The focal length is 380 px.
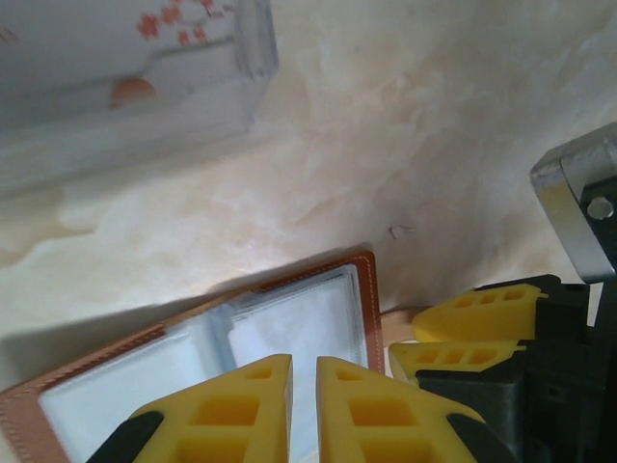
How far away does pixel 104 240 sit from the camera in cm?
13.8

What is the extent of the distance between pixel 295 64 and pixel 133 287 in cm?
10.8

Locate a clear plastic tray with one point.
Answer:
(145, 87)

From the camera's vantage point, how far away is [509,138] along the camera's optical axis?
20.5 cm

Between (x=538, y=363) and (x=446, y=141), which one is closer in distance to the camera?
(x=538, y=363)

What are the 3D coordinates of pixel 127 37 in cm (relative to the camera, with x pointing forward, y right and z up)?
(9.7, -4.5, 5.1)

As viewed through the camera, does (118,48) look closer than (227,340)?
Yes

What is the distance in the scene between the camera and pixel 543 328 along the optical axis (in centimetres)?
15.8

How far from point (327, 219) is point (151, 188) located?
0.076m

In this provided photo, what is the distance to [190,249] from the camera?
0.152 metres

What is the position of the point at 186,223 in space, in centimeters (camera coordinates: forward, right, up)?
(14.8, -4.5, 0.4)

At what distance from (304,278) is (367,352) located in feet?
0.199

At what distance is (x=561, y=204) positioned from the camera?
109 millimetres

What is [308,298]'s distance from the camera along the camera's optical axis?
0.166 metres

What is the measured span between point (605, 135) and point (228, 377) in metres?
0.122

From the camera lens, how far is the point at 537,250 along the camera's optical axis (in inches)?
9.56

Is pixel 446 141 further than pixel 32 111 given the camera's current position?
Yes

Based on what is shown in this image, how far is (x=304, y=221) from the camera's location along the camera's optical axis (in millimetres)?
169
